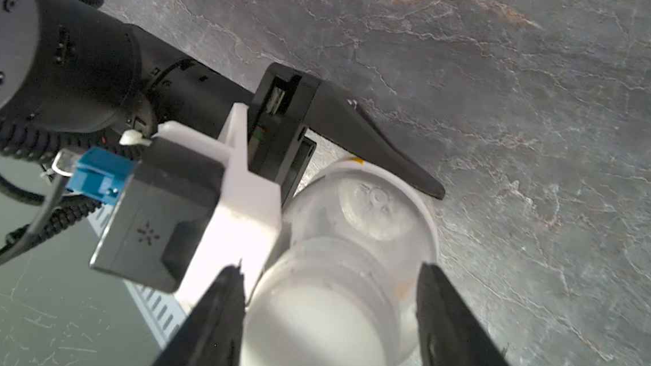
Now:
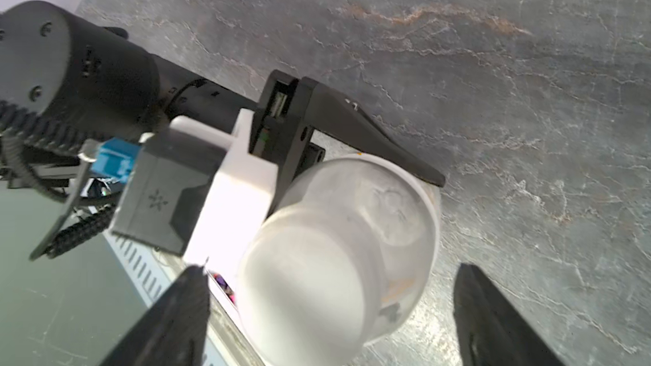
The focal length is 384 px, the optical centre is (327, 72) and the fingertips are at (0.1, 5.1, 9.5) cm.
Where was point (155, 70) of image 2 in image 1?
[137, 48]
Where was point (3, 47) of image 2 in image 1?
out of view
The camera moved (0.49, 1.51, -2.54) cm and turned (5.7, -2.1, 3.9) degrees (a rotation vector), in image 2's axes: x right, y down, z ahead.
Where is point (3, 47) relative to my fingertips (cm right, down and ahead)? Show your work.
Match in image 1: out of view, so can't triangulate
Depth ≈ 16.8 cm
Right of the camera = (x − centre x) × depth / focal length = (3 − 327) × 16.8 / 384 = -14.2 cm
Down from the camera = (y − centre y) × depth / focal length = (47 − 72) × 16.8 / 384 = -1.1 cm
Offset = (right, down, depth) − fingertips = (-14.2, -1.1, 16.8) − (0.1, 5.1, 9.5) = (-14.3, -6.2, 7.3) cm
Would closing now pinch that exact spot? no
